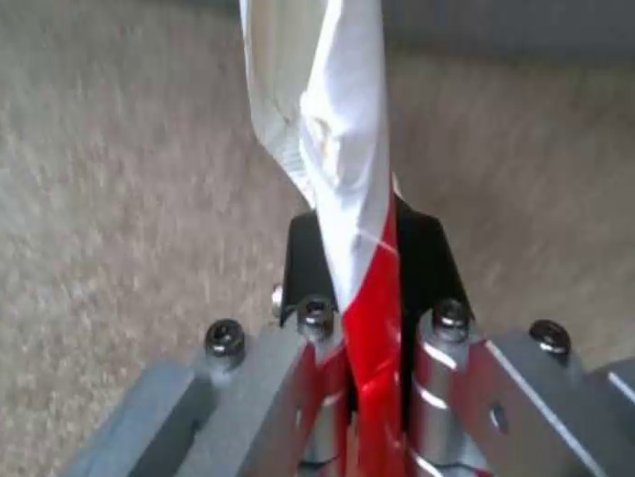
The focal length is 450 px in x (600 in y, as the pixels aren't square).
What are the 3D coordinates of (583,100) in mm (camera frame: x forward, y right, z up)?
(191, 116, 45)

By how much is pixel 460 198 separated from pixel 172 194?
115 millimetres

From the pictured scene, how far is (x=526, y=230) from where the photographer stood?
0.171m

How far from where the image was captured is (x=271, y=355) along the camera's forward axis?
0.274ft

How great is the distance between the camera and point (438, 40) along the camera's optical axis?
19.5 cm

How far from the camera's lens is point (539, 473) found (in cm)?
7.3

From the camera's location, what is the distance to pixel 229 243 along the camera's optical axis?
0.561 feet

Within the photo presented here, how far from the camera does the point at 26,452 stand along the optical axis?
5.78 inches

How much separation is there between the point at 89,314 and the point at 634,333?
0.193 meters

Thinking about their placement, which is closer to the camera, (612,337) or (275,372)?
(275,372)

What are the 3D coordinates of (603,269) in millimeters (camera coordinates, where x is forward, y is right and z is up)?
(165, 107, -9)

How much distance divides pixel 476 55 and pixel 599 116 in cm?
5.5

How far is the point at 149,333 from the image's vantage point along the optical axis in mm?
159

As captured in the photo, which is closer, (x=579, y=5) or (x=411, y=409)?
(x=411, y=409)

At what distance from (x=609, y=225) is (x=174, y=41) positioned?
190 mm

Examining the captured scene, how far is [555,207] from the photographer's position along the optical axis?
17.4 centimetres

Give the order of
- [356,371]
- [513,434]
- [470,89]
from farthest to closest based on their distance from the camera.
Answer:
[470,89], [356,371], [513,434]

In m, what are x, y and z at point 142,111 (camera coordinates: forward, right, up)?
(0.189, -0.075, 0.041)

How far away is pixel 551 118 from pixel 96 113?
0.637ft

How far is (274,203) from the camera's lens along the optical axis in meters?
0.176

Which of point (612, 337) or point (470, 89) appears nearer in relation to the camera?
point (612, 337)

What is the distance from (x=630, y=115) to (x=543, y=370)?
155 mm

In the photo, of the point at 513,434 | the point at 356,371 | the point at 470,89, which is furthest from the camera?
the point at 470,89
